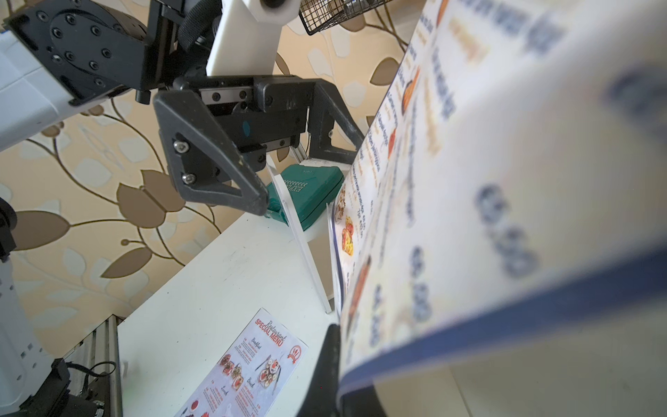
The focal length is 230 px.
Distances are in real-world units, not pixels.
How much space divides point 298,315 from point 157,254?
556 millimetres

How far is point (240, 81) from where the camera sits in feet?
0.59

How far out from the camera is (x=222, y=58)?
163mm

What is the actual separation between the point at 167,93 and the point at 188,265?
69.9 centimetres

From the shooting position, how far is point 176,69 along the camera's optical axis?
0.744 feet

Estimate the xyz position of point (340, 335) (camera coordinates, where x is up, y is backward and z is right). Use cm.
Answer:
(-4.4, -8.4, 0.1)

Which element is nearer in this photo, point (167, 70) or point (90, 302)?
point (167, 70)

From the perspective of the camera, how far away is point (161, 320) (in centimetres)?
55.1

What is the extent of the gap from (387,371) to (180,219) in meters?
0.83

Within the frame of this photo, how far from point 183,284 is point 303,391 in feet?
1.58

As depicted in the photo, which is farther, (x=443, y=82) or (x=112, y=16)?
(x=112, y=16)

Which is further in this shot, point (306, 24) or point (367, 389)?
point (306, 24)

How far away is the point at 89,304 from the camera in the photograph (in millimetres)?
610

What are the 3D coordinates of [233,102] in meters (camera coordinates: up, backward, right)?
(0.074, -0.181, -0.082)

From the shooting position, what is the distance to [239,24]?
0.15 meters

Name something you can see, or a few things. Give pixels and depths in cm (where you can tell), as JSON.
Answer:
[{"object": "Special Menu", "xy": [249, 364], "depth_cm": 37.6}, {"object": "navy-bordered Dim Sum Inn menu", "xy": [469, 181]}]

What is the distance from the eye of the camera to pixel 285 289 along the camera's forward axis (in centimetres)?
46.5

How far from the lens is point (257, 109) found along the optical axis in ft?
0.62
